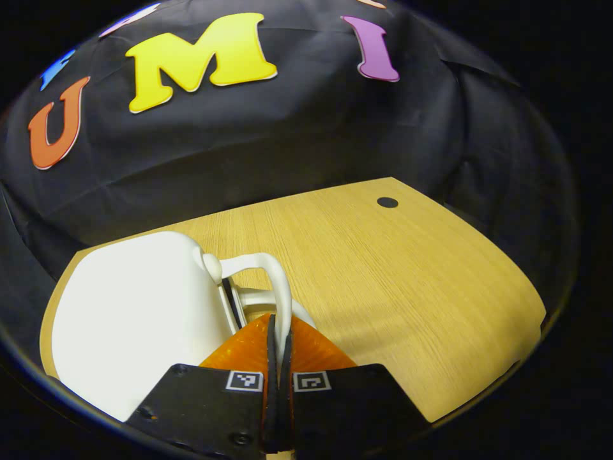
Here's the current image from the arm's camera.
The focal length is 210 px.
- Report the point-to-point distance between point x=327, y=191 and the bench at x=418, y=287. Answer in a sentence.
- I'd say 0.359m.
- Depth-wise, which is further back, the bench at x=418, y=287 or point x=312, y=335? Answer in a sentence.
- The bench at x=418, y=287 is more distant.
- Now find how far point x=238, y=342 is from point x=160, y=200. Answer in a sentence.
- I get 0.457m.
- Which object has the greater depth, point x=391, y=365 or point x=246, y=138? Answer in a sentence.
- It would be point x=246, y=138.
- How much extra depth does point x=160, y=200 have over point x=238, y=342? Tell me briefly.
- Something like 0.295m.
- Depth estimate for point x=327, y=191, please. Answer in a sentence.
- I'd say 0.532m.
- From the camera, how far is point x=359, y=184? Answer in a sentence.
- The camera is 0.554m from point x=359, y=184.
